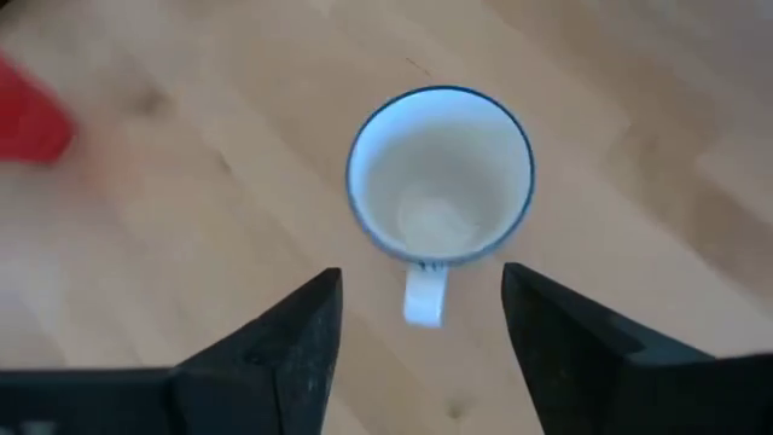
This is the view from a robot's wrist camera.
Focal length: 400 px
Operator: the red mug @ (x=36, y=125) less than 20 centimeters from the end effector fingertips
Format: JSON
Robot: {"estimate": false}
